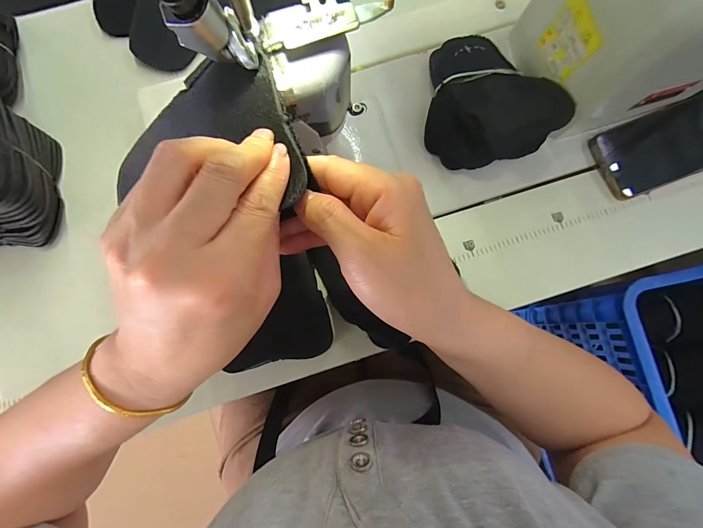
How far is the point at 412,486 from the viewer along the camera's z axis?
187 millimetres

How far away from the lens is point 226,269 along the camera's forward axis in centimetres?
13.6

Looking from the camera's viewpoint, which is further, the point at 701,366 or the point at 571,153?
the point at 701,366

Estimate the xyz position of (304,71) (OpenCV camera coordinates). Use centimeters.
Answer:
(-2.6, -10.6, 18.9)

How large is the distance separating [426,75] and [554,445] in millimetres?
363

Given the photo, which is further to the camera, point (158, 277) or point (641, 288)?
point (641, 288)

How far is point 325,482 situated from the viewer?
193 millimetres

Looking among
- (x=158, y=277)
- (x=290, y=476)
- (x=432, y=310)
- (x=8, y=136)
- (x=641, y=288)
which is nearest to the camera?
(x=158, y=277)

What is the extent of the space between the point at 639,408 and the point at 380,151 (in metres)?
0.310

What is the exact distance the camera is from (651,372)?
0.484m

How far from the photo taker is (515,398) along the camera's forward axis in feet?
0.762

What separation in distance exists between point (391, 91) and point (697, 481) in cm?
38.7

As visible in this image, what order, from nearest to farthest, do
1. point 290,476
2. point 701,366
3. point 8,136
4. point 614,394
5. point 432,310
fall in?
point 432,310 → point 290,476 → point 614,394 → point 8,136 → point 701,366

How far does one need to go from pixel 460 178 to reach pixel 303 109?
0.218 meters

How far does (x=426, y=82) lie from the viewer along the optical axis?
36.7cm

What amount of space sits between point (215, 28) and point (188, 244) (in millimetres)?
100

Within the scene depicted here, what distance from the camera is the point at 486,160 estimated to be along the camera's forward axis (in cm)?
32.8

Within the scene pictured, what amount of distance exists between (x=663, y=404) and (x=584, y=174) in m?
0.358

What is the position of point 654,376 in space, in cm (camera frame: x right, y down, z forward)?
(42.3, 15.6, 48.0)

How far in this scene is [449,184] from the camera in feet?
1.198

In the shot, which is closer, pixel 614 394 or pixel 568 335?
pixel 614 394

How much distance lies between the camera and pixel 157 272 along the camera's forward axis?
125 millimetres

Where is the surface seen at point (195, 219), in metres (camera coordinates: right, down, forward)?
(-0.061, -0.017, 0.135)
